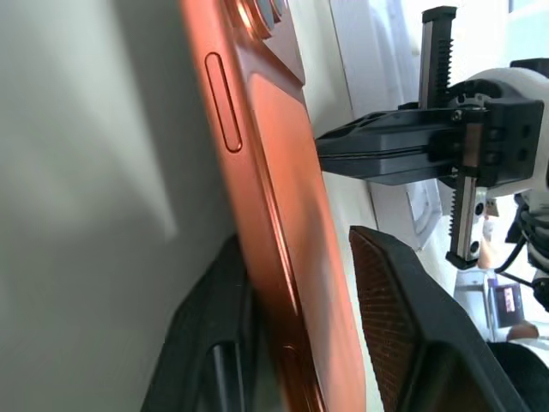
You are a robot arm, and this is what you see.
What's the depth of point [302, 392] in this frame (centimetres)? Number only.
6.9
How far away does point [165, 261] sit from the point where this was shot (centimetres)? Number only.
7.7
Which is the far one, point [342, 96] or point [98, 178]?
point [342, 96]
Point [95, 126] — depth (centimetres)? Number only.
6.9
